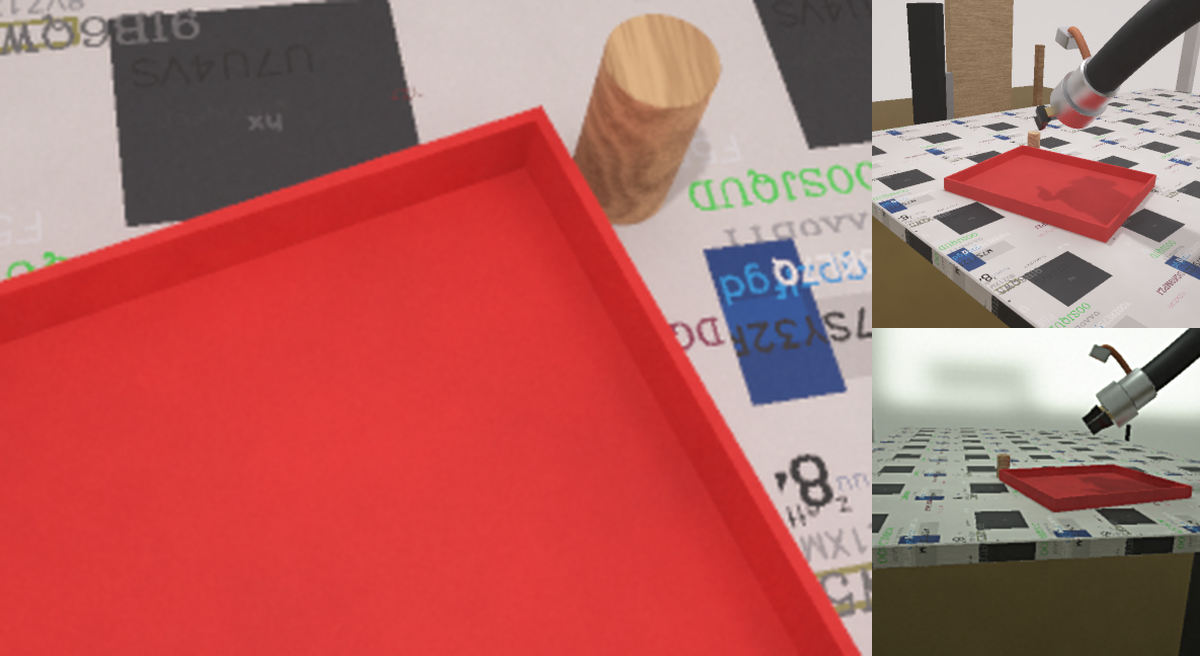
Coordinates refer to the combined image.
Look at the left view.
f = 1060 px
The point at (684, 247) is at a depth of 301 mm.
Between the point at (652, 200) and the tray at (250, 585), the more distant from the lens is the point at (652, 200).
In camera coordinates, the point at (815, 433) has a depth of 277 mm.
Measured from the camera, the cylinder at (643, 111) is 260 mm away.
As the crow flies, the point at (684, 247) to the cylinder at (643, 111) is 54 mm.
